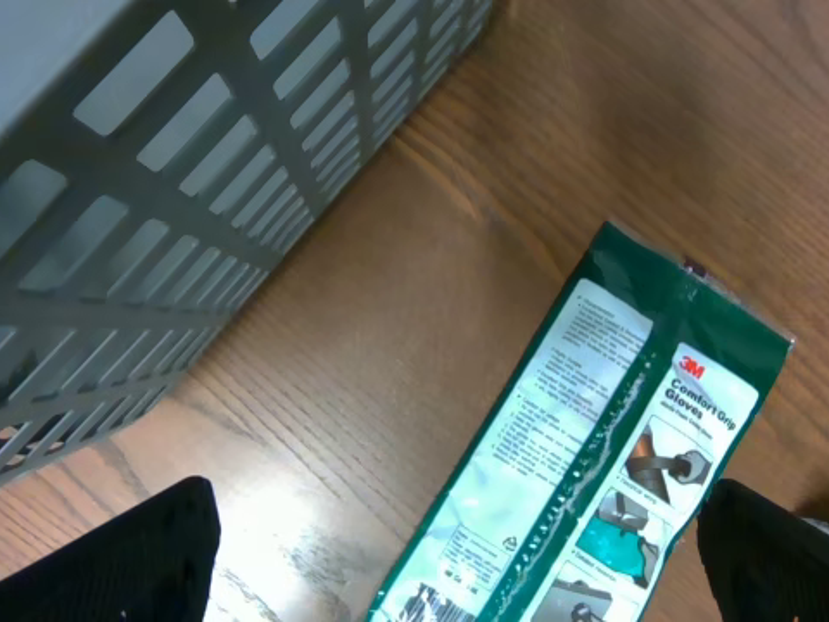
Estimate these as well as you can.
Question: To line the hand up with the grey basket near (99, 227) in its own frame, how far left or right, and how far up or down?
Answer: 3.1 inches to the left and 1.4 inches up

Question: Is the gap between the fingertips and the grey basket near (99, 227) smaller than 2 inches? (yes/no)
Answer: No

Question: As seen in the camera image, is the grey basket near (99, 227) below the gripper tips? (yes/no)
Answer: No

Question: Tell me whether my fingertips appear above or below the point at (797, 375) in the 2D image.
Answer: Below

